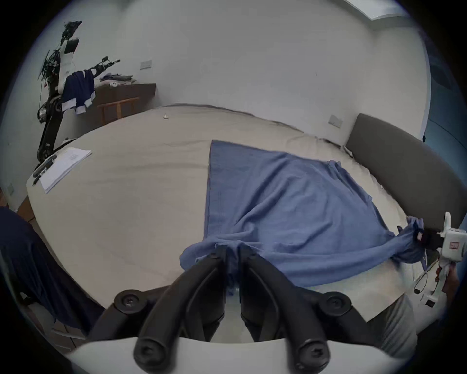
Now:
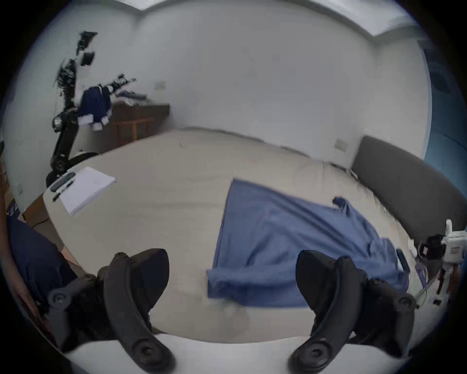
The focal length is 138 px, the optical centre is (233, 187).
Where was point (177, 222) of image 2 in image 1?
[148, 183]
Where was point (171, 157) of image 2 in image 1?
[152, 127]
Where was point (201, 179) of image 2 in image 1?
[181, 143]
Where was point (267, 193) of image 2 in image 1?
[255, 156]
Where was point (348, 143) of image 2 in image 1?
[342, 120]
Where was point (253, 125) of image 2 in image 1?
[242, 99]
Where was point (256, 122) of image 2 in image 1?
[246, 96]
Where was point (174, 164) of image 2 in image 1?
[155, 133]
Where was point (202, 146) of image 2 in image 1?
[187, 118]
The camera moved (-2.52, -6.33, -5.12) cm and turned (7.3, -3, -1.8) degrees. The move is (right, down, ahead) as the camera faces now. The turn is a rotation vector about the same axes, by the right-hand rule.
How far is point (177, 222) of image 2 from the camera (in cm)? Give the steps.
Same point in image 1: (148, 183)
Lens distortion: too large to triangulate
Estimated depth ≈ 30.0 cm
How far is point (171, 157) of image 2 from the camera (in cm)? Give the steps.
Same point in image 1: (152, 127)
Lens distortion: too large to triangulate
Estimated depth ≈ 61.4 cm
